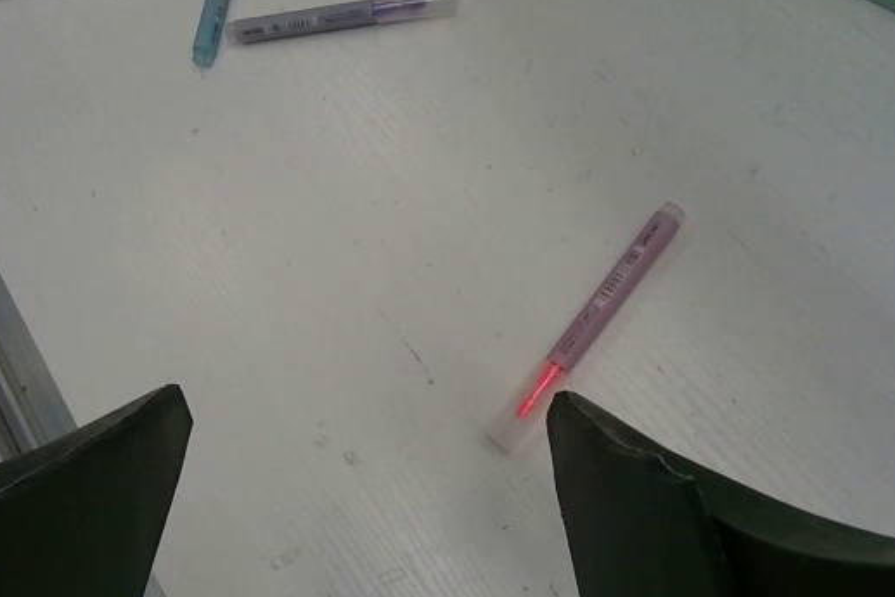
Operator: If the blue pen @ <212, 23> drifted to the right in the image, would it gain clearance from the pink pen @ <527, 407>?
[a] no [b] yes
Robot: [a] no
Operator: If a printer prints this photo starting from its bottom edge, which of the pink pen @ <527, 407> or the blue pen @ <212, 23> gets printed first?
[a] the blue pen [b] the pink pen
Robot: [b] the pink pen
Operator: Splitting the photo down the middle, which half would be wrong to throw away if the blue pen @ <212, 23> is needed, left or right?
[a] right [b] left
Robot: [b] left
